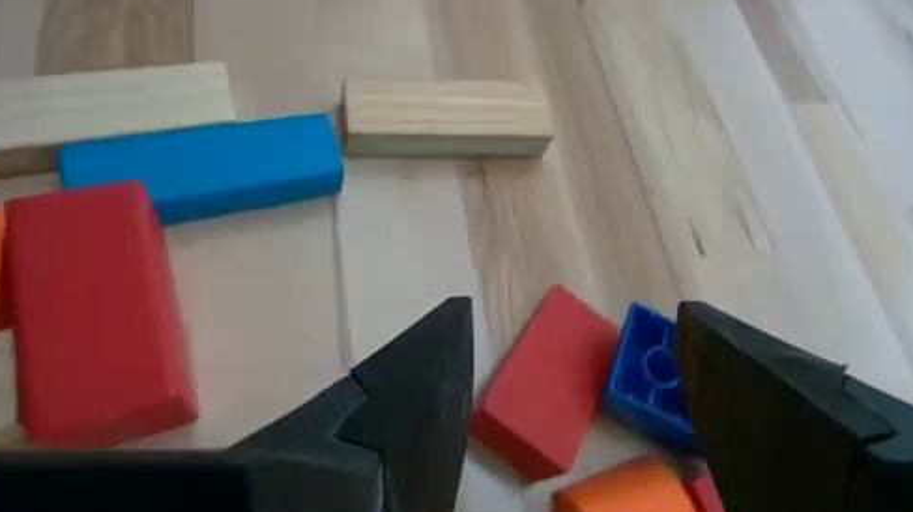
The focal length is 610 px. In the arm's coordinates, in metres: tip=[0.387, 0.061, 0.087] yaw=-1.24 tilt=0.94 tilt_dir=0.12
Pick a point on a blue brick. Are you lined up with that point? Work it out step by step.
Blue brick: pixel (653, 370)
Spot straight below the gripper: (493, 413)
Gap right in the picture ≈ 0.053 m
Gap up in the picture ≈ 0.018 m
Picture right, in the arm's axes = (cos(yaw), sin(yaw)) = (cos(-1.24), sin(-1.24)) = (0.325, -0.946)
Picture up, in the arm's axes = (-sin(yaw), cos(yaw)) = (0.946, 0.325)
Move = gap right × picture right + gap up × picture up = 0.053 × (0.325, -0.946) + 0.018 × (0.946, 0.325) = (0.034, -0.044) m
New position = tip + move = (0.387, 0.061) + (0.034, -0.044) = (0.421, 0.017) m
Length of the move = √(0.034² + (-0.044)²) = 0.056 m
Lined up (within 0.02 m)? 0.056 ≥ 0.02, so no
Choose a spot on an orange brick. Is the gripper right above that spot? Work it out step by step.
Orange brick: pixel (635, 507)
Spot straight below the gripper: (493, 413)
Gap right in the picture ≈ 0.043 m
Gap up in the picture ≈ -0.021 m
Picture right, in the arm's axes = (cos(yaw), sin(yaw)) = (cos(-1.24), sin(-1.24)) = (0.325, -0.946)
Picture up, in the arm's axes = (-sin(yaw), cos(yaw)) = (0.946, 0.325)
Move = gap right × picture right + gap up × picture up = 0.043 × (0.325, -0.946) + (-0.021) × (0.946, 0.325) = (-0.006, -0.048) m
New position = tip + move = (0.387, 0.061) + (-0.006, -0.048) = (0.381, 0.013) m
Length of the move = √((-0.006)² + (-0.048)²) = 0.048 m
Lined up (within 0.02 m)? 0.048 ≥ 0.02, so no
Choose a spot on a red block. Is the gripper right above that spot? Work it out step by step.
Red block: pixel (549, 374)
Spot straight below the gripper: (493, 413)
Gap right in the picture ≈ 0.018 m
Gap up in the picture ≈ 0.014 m
Picture right, in the arm's axes = (cos(yaw), sin(yaw)) = (cos(-1.24), sin(-1.24)) = (0.325, -0.946)
Picture up, in the arm's axes = (-sin(yaw), cos(yaw)) = (0.946, 0.325)
Move = gap right × picture right + gap up × picture up = 0.018 × (0.325, -0.946) + 0.014 × (0.946, 0.325) = (0.019, -0.012) m
New position = tip + move = (0.387, 0.061) + (0.019, -0.012) = (0.406, 0.049) m
Length of the move = √(0.019² + (-0.012)²) = 0.022 m
Lined up (within 0.02 m)? 0.022 ≥ 0.02, so no
